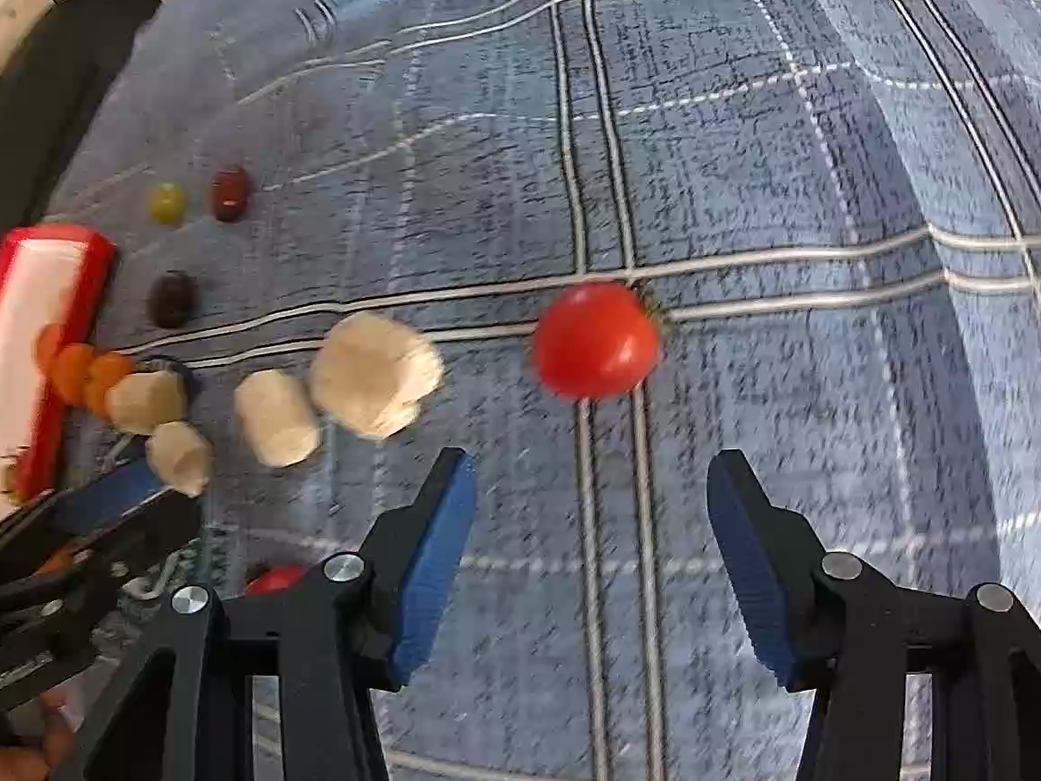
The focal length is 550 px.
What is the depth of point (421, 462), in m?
0.163
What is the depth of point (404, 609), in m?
0.069
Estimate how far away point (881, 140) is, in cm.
15.7
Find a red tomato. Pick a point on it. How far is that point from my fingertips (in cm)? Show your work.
Where the fingertips would meet: pixel (592, 470), depth ~ 12.9 cm
Red tomato: pixel (597, 342), depth ~ 13.8 cm
Ahead = object depth - fingertip depth = 13.8 - 12.9 = 0.9 cm
Right of the fingertips ~ 0.1 cm
Down from the fingertips ~ -3.1 cm
Straight-line distance = sqrt(ahead**2 + right**2 + down**2) = sqrt(0.9**2 + 0.1**2 + (-3.1)**2) = 3.2 cm
